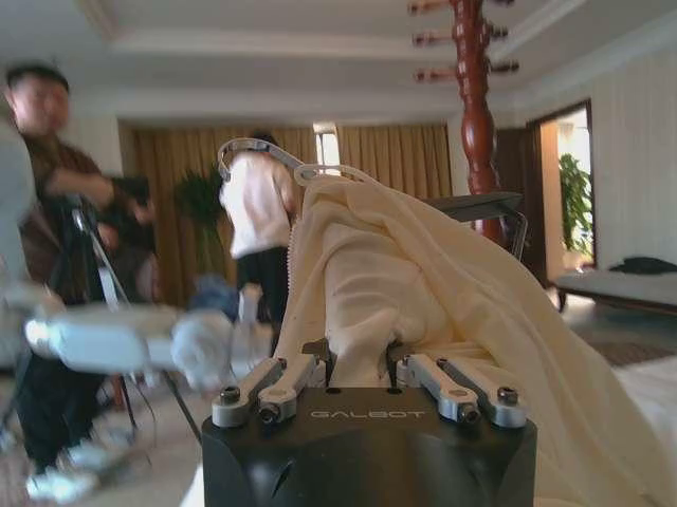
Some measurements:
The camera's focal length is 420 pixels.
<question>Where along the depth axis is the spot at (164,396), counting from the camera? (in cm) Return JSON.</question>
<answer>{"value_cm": 263}</answer>
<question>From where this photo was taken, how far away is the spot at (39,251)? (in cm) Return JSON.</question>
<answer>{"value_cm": 149}</answer>
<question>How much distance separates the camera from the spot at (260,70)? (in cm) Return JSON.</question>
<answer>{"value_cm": 375}</answer>
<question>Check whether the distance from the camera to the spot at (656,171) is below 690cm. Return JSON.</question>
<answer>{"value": true}</answer>
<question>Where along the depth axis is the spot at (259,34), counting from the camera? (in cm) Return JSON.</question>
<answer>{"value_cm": 334}</answer>
